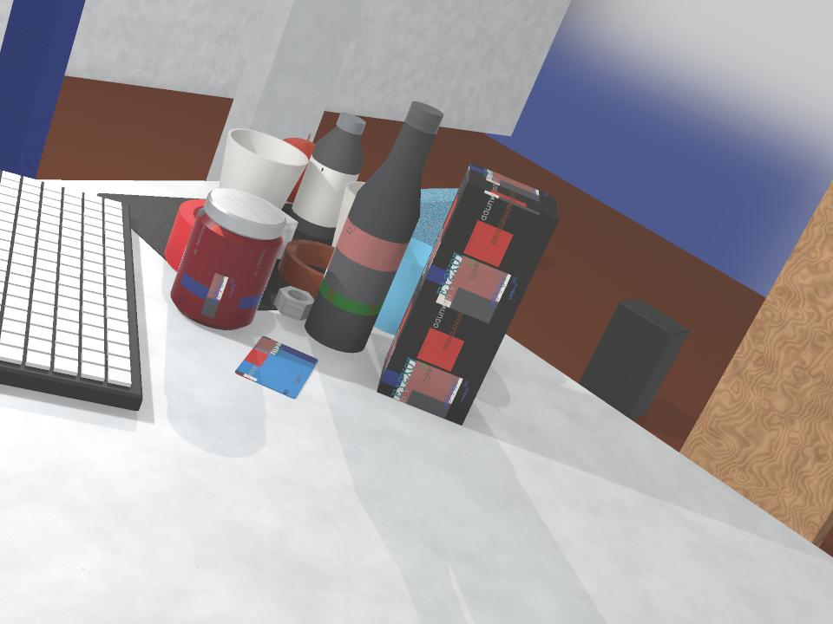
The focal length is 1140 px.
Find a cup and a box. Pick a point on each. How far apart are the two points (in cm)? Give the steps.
Cup: at (260, 169), depth ≈ 117.9 cm
Box: at (468, 293), depth ≈ 95.7 cm
Gap across the image ≈ 24.3 cm
Depth gap = 117.9 - 95.7 = 22.2 cm
Straight-line distance = √(gap across the image² + depth gap²) = √(24.3² + 22.2²) = 32.9 cm
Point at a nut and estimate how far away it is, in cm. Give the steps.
Location: (293, 302)
Edge pixels: (276, 296), (310, 309)
Size in the image = √((310 - 276)² + (309 - 296)²) = 36 px
Actual size ≈ 3.4 cm
Distance from the camera = focal length × actual size / size in the image = 1140 × 3.4 / 36 = 107.7 cm
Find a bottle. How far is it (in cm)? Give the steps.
Location: (329, 178)
Edge pixels: (307, 166), (348, 181)
Size in the image = √((348 - 307)² + (181 - 166)²) = 44 px
Actual size ≈ 4.9 cm
Distance from the camera = focal length × actual size / size in the image = 1140 × 4.9 / 44 = 127.0 cm
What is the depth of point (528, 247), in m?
0.94
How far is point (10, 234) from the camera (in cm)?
95.3
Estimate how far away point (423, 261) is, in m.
1.15
